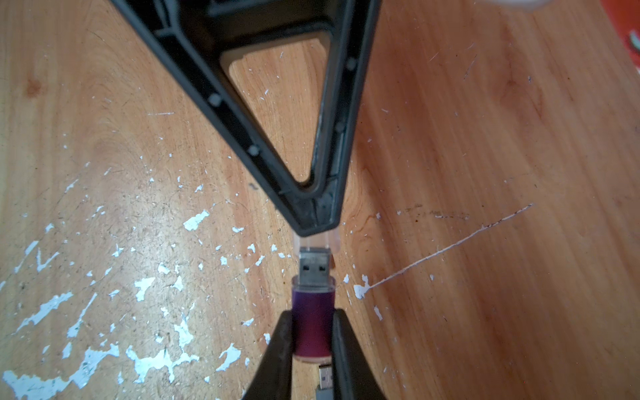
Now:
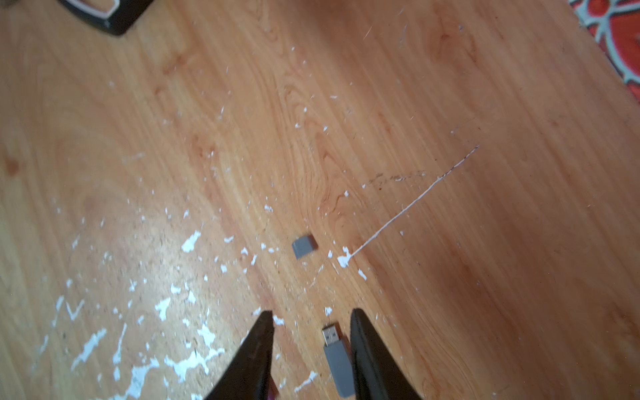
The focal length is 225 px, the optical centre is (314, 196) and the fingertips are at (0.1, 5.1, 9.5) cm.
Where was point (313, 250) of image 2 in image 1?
[328, 268]
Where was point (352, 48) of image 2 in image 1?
[414, 67]
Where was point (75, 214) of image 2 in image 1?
[81, 155]
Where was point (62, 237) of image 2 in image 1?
[59, 176]
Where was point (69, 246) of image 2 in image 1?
[63, 187]
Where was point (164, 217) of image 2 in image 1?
[174, 185]
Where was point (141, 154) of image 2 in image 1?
[169, 113]
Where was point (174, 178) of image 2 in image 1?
[197, 147]
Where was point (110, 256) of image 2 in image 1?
[103, 211]
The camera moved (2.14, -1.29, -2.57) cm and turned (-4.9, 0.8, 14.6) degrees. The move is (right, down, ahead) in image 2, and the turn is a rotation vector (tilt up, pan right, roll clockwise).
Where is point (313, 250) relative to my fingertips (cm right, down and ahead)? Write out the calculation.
Same point in image 1: (328, 268)
Lens distortion: small
Without the rotation = (328, 268) rotated by (4.9, -0.8, -14.6) degrees = (339, 242)
Shift in x = 339 - 313 = 26 px
Pixels from centre = 339 - 314 = 25 px
Depth = (focal length * move right - pixels from centre * move ahead) / shift = (225 * 2.14 - 25 * (-2.57)) / 26 = (481.5 - (-64.25)) / 26 = 545.75 / 26 = 21.0 cm
Right of the camera ≈ -0.1 cm
Down from the camera ≈ 4.7 cm
Offset = (right, down, depth) - fingertips = (-0.1, 4.7, 21.0) - (0.1, 5.1, 9.5) = (-0.2, -0.4, 11.5) cm
If I closed now, would that point be between the fingertips? no
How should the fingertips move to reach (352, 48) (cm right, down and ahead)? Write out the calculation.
Same point in image 1: (414, 67)
Lens distortion: small, but non-square pixels can throw off triangulation
Depth ≈ 24.5 cm
Right of the camera ≈ 4.2 cm
Down from the camera ≈ -15.1 cm
Offset = (right, down, depth) - fingertips = (4.2, -15.1, 24.5) - (0.1, 5.1, 9.5) = (4.1, -20.2, 15.0) cm
If I closed now, would that point be between the fingertips? no
